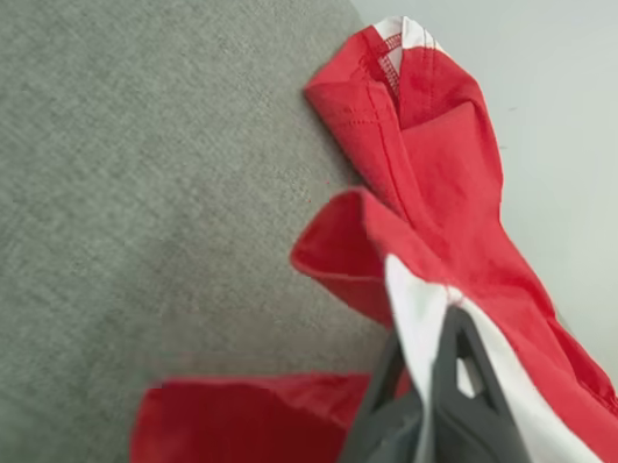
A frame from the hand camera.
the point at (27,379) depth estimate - 11cm
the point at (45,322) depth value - 12cm
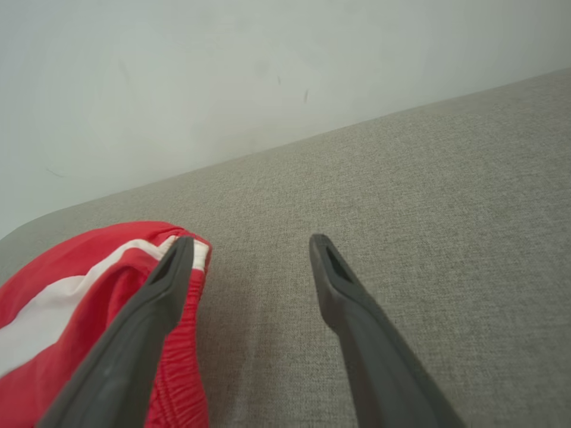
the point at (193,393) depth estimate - 10cm
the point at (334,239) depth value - 18cm
